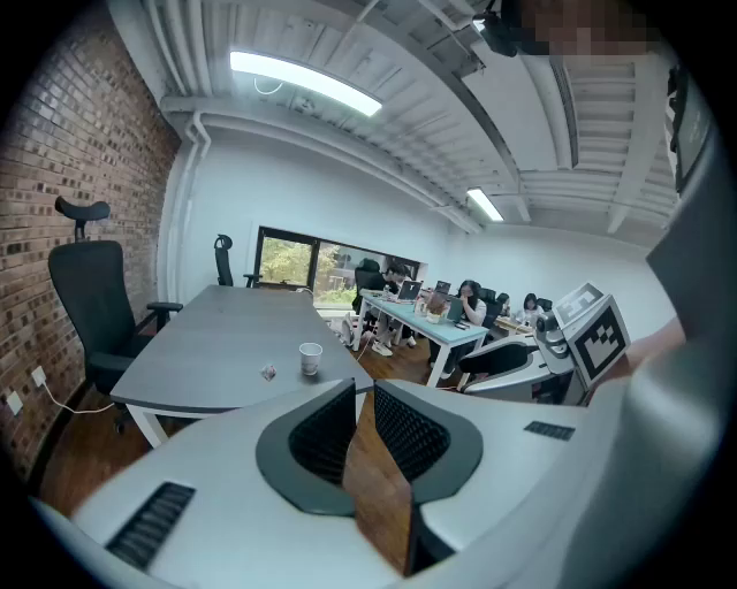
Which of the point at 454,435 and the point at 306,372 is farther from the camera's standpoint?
the point at 306,372

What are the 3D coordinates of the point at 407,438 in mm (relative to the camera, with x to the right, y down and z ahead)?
(19, 69, 70)

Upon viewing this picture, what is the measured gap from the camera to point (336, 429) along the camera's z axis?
82 millimetres

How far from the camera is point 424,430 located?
0.06 m

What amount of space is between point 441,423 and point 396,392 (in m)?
0.03

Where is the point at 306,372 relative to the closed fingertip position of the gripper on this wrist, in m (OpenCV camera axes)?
(-0.199, 0.183, 0.400)

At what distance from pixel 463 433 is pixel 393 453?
52 millimetres

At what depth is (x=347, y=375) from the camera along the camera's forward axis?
548 millimetres

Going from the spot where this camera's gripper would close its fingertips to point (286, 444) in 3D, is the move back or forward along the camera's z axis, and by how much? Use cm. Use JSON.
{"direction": "back", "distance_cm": 5.9}

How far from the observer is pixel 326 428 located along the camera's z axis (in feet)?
0.25

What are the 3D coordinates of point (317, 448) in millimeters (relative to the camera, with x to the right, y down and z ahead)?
(-25, 76, 69)

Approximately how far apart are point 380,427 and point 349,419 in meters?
0.02

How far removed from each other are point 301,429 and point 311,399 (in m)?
0.02

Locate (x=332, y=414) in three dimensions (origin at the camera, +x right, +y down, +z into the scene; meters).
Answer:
(-0.018, 0.061, 0.079)

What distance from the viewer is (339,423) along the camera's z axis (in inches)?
3.32

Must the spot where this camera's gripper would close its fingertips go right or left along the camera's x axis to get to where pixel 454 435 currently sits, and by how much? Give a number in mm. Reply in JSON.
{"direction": "right", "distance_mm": 23}

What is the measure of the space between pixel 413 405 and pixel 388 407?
0.070ft

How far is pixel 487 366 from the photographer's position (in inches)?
8.60

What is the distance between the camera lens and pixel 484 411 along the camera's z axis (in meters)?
0.06

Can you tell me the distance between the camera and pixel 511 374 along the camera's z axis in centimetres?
15.6

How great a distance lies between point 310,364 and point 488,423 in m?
0.54

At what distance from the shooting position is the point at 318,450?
70mm
